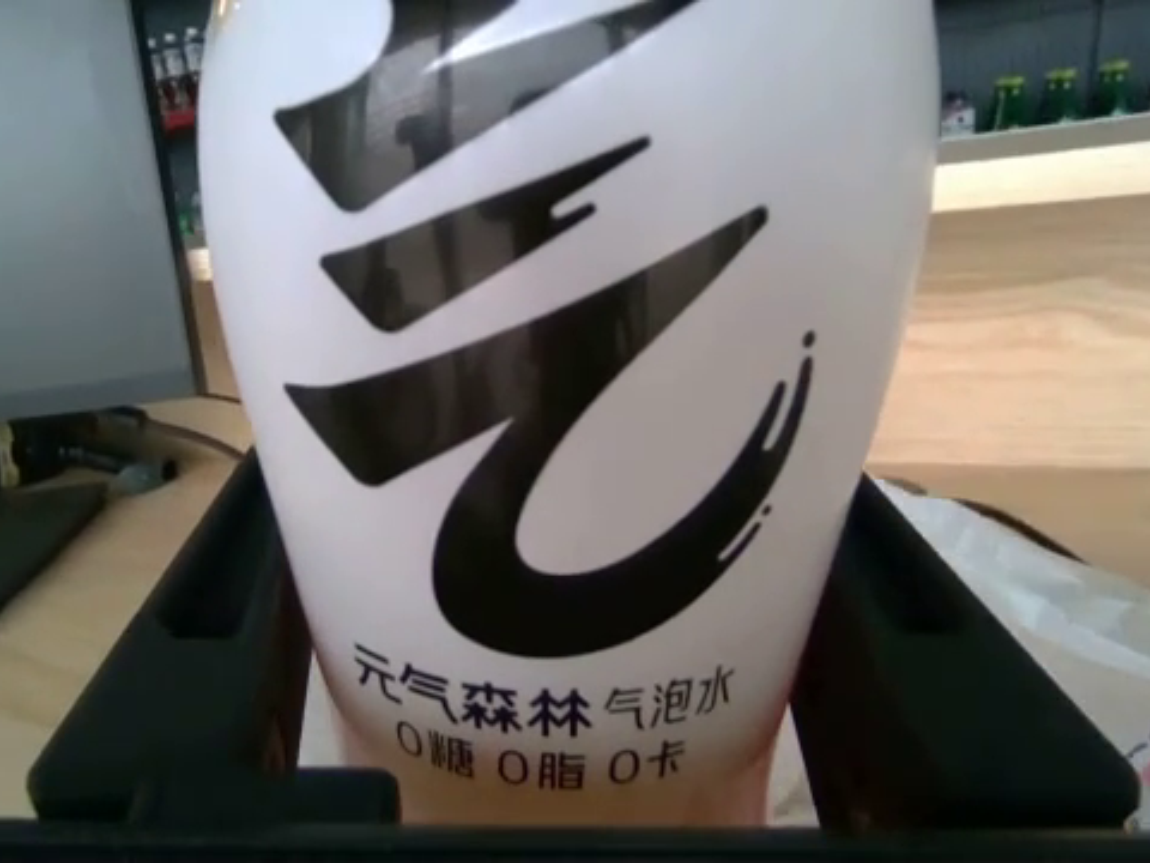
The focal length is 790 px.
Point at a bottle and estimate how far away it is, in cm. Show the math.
Location: (564, 516)
Opposite edges: (250, 413), (878, 413)
Apparent span = 878 - 250 = 628 px
Actual span ≈ 5.8 cm
Depth = focal length × actual span / apparent span = 790 × 5.8 / 628 = 7.3 cm
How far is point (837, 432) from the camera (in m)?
0.069
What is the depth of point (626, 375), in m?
0.060
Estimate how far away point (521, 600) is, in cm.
7.1
